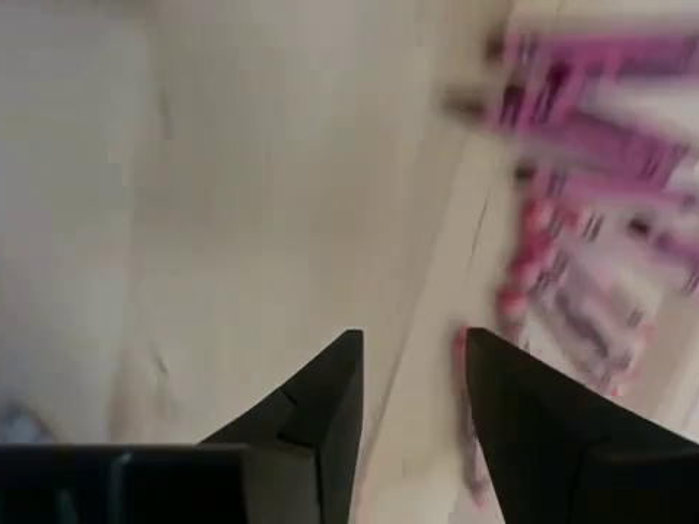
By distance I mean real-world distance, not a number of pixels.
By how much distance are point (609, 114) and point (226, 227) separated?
131mm

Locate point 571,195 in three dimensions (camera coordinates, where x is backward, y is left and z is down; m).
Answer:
(-0.159, -0.077, -0.023)

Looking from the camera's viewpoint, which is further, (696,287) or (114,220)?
(696,287)

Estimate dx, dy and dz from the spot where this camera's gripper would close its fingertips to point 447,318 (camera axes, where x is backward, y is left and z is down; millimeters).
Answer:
(-60, -19, 1)

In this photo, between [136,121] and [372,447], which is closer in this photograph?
[136,121]

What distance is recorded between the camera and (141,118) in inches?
4.91

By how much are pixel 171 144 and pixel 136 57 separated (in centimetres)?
2.2

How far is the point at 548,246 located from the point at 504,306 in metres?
0.027

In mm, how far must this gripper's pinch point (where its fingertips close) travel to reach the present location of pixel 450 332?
66

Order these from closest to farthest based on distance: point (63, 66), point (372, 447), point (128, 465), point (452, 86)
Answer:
point (128, 465) → point (63, 66) → point (452, 86) → point (372, 447)

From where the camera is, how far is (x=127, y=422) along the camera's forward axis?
0.151 metres

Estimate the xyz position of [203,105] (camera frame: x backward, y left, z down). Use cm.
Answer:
(-12.7, 3.8, -4.1)

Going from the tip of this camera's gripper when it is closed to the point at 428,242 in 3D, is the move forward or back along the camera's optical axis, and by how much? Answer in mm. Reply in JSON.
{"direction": "forward", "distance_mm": 48}

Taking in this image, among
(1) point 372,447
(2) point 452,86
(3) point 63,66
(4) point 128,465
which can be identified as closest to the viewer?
(4) point 128,465

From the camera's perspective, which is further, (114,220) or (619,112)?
(619,112)

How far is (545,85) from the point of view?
0.469ft

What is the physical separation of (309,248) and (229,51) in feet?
0.192

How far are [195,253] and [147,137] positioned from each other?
0.034 metres

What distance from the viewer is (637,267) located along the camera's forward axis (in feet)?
0.599

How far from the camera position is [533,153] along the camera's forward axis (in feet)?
0.507

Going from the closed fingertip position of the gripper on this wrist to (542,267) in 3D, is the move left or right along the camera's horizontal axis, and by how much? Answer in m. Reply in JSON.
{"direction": "right", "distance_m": 0.053}

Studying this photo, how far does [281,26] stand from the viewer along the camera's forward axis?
125 mm

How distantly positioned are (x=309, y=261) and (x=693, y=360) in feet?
0.626

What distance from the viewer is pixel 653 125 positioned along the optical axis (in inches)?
6.39

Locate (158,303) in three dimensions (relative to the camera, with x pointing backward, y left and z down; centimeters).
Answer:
(-14.1, 5.6, 1.2)

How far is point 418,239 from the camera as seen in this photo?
0.155 metres

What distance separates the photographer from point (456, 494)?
199 mm
